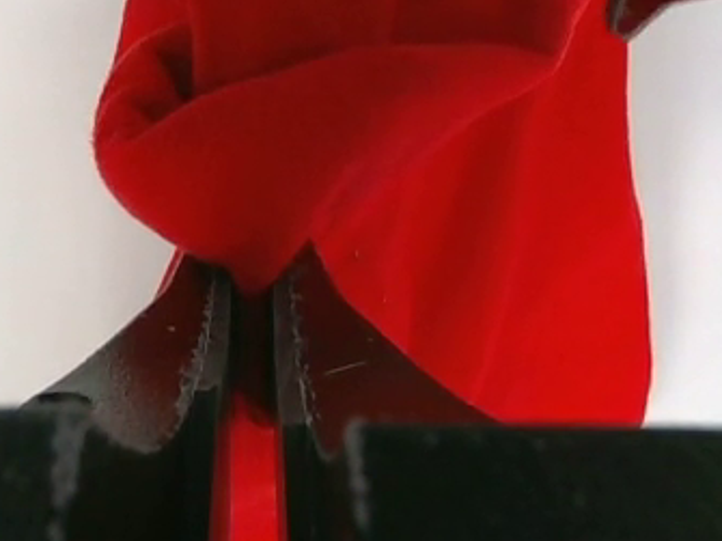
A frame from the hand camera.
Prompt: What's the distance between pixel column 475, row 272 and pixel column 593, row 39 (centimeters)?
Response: Roughly 7.3 cm.

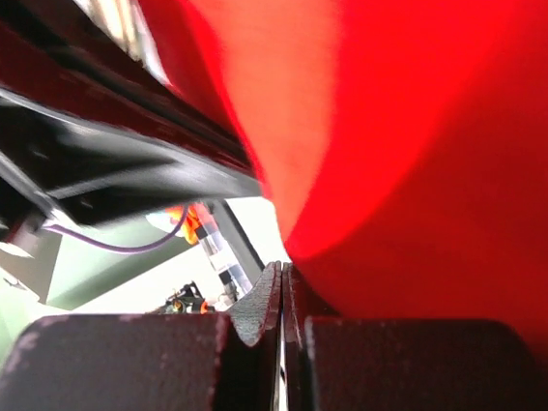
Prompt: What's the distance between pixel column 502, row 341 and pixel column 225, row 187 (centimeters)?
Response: Roughly 12.7 cm.

